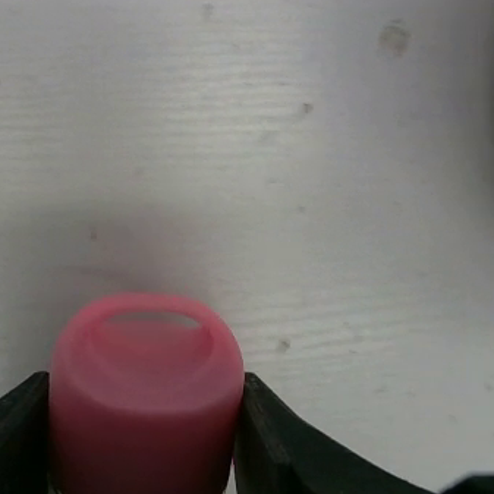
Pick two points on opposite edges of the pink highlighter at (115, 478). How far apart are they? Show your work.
Actual size ≈ 3.7 cm
Edges: (52, 478), (226, 480)
Apparent size = √((226 - 52)² + (480 - 478)²) = 174 px
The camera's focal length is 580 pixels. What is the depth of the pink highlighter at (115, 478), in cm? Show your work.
Distance from the camera = focal length · actual size / apparent size = 580 · 3.7 / 174 = 12.3 cm
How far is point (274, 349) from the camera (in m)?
0.16
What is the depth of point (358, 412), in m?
0.17
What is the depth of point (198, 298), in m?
0.15
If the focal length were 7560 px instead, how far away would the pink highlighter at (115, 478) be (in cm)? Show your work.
Distance from the camera = focal length · actual size / apparent size = 7560 · 3.7 / 174 = 160.8 cm
